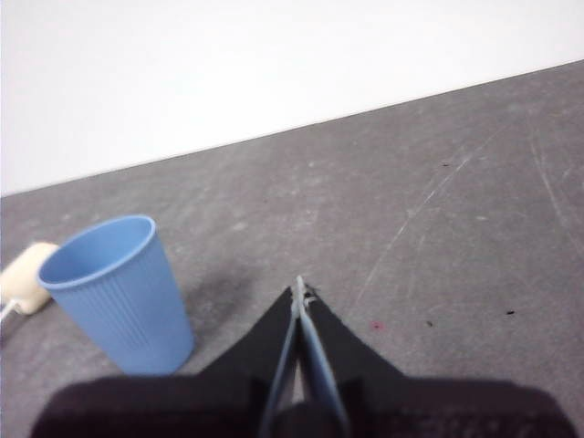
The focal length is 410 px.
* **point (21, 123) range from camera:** 0.780 m
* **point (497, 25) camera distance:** 0.647 m
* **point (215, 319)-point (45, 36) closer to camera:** Point (215, 319)
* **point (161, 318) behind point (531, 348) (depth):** 0.041 m
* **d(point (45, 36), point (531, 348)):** 0.819 m
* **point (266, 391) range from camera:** 0.072 m
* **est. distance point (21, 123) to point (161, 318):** 0.693 m
